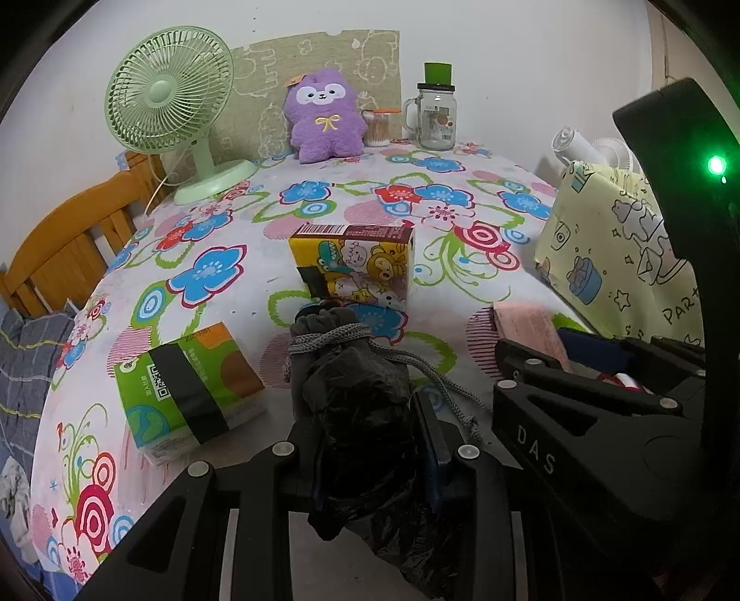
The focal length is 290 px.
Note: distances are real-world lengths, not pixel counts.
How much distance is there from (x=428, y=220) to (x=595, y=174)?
0.17 m

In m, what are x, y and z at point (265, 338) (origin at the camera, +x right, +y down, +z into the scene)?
(-0.069, 0.010, 0.174)

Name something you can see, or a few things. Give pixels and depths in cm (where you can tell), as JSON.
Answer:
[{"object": "purple plush", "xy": [324, 120], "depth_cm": 39.7}, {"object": "green tissue pack", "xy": [185, 389], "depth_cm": 10.9}, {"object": "green fan", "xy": [171, 97]}, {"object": "black drawstring pouch", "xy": [356, 393], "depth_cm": 7.5}, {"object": "cotton-swab jar", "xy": [379, 127], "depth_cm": 46.6}, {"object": "wooden chair", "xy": [60, 241]}]

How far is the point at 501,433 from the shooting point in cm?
8.2

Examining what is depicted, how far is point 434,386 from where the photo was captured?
146 mm

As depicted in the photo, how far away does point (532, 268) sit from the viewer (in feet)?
0.69

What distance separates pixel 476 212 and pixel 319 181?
218mm

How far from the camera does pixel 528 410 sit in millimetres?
69

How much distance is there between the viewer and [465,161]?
1.369 ft

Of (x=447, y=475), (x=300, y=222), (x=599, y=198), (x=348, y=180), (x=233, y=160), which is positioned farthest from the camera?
(x=233, y=160)

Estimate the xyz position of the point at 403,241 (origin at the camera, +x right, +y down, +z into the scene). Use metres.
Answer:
(0.016, -0.044, 0.148)

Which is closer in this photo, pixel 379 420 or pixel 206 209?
pixel 379 420

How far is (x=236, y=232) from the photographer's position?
0.28m

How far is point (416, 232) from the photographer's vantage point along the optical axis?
9.81 inches

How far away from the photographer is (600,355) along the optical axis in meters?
0.12

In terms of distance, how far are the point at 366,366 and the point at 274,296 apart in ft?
0.46

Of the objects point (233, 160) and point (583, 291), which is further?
point (233, 160)

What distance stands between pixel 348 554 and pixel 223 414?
0.08 meters
